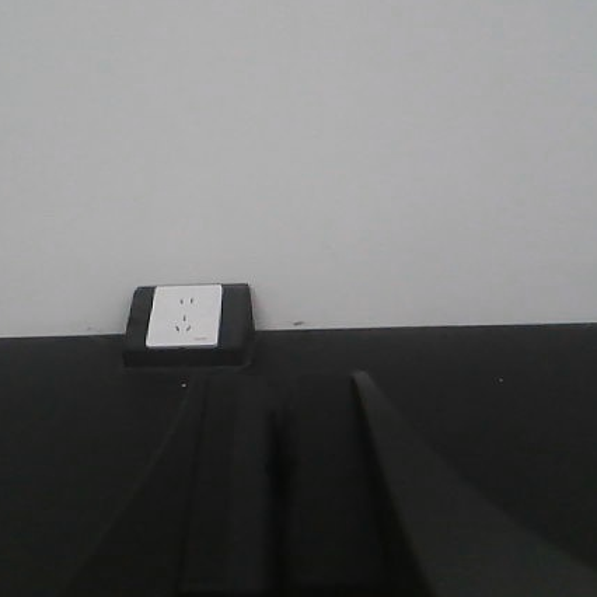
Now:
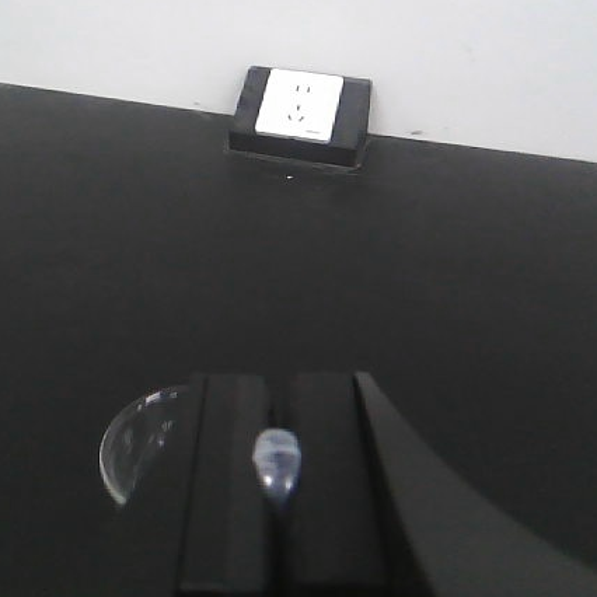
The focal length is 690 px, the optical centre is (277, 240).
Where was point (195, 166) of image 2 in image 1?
[91, 390]
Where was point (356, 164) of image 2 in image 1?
[246, 362]
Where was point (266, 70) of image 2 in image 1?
[151, 289]
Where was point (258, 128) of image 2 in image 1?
[149, 343]
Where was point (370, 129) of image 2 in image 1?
[256, 327]
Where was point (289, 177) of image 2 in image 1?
[183, 385]
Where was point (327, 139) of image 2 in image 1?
[214, 343]
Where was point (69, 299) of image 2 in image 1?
out of view
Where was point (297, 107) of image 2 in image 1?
[183, 318]
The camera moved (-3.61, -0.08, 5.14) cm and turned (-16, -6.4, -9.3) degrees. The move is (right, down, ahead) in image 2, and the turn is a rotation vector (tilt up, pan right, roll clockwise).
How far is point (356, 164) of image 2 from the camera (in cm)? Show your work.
Match in image 1: (246, 362)
Lens distortion: small
Corrected for the turn = (246, 362) rotated by (16, 6.4, 9.3) degrees = (320, 168)
Disparity in x = 320 - 356 = -36 px
Pixels from centre = 320 - 277 = 43 px
Depth = (focal length * move right - pixels from centre * move ahead) / disparity = (690 * (-3.61) - 43 * 5.14) / (-36) = (-2490.9 - 221.02) / (-36) = -2711.92 / (-36) = 75.3 cm
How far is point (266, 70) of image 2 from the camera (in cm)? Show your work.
Match in image 1: (151, 289)
Lens distortion: small
Corrected for the turn = (151, 289) rotated by (16, 6.4, 9.3) degrees = (237, 80)
Disparity in x = 237 - 266 = -29 px
Pixels from centre = 237 - 277 = -40 px
Depth = (focal length * move right - pixels from centre * move ahead) / disparity = (690 * (-3.61) - (-40) * 5.14) / (-29) = (-2490.9 - (-205.6)) / (-29) = -2285.3 / (-29) = 78.8 cm
